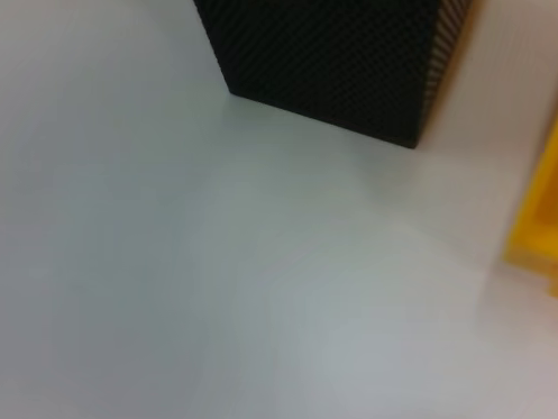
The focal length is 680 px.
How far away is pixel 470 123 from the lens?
237mm

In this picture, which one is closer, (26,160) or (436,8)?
(436,8)

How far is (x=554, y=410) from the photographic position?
20.5 cm

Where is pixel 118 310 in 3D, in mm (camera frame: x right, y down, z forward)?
(-55, 34, 231)

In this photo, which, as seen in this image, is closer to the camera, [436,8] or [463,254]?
[436,8]

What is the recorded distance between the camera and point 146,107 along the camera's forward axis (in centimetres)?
25.4

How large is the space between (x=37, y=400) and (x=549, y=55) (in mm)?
210

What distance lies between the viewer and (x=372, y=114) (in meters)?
0.22

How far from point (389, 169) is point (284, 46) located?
0.06 meters

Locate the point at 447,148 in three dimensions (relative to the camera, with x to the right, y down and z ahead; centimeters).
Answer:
(5.8, -2.1, 23.5)

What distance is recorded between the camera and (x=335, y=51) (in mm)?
193

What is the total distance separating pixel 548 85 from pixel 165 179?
5.40 inches

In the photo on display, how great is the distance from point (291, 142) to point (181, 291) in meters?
0.07

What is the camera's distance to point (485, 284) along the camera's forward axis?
0.22 meters

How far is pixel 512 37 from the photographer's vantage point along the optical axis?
0.24 meters

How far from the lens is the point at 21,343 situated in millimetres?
231

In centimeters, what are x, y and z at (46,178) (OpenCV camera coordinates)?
(-8.6, -1.2, 25.0)

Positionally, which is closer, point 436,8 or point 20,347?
point 436,8

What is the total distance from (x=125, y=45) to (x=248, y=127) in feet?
0.20

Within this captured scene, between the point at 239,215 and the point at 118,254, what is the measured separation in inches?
1.76

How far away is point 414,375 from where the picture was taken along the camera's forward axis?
0.698ft
